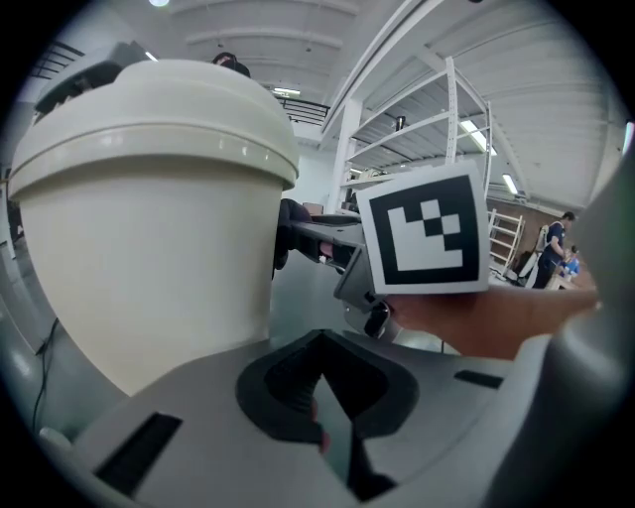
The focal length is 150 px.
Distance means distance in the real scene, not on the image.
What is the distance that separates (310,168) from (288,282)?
5574 millimetres

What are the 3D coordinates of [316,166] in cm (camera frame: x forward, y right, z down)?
(510.7, -11.9, -334.1)

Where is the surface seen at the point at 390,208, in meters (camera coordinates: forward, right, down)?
(0.090, 0.046, -0.030)

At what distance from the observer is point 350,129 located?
6.798 feet

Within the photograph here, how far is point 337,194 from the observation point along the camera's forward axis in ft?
7.91

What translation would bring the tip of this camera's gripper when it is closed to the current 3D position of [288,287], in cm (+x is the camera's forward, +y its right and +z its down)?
(52.3, -14.2, 8.5)

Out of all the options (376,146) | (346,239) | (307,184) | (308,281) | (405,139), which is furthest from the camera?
(307,184)

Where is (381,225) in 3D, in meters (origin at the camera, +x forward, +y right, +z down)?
(0.096, 0.042, -0.020)

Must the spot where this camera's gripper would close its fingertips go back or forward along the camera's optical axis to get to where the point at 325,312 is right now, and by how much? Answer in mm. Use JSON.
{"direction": "forward", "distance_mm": 410}

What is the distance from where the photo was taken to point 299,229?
156 millimetres

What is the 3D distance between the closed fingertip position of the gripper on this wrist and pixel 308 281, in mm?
606

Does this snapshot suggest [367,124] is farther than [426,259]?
Yes

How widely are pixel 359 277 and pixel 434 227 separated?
66 mm

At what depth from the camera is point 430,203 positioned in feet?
0.24

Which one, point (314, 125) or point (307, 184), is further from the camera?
point (307, 184)

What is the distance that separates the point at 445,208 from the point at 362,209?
2.09 inches

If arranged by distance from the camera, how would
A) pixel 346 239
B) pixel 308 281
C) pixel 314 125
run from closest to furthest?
pixel 346 239 < pixel 308 281 < pixel 314 125

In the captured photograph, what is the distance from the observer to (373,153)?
5.306ft

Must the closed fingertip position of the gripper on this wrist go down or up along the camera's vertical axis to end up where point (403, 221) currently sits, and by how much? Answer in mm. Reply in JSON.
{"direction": "up", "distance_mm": 75}

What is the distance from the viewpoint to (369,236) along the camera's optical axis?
0.10 m

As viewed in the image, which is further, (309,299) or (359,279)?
(309,299)

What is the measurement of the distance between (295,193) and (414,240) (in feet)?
19.25

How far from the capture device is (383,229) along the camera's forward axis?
0.314 feet

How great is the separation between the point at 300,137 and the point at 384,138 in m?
3.85

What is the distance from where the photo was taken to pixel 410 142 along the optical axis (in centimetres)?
109.6

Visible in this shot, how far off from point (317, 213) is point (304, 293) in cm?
246.1

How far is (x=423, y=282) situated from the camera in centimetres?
8.8
